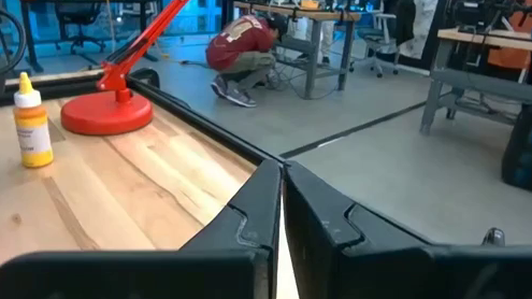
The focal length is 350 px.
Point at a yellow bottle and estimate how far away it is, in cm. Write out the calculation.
Pixel: (32, 123)
Edges: (24, 72), (38, 166)
Span in the image = √((38 - 24)² + (166 - 72)²) = 95 px
Real span ≈ 12.0 cm
Depth = focal length · real span / span in the image = 350 · 12.0 / 95 = 44.2 cm
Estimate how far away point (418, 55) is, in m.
3.762
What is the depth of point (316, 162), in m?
2.029
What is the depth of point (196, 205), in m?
0.400
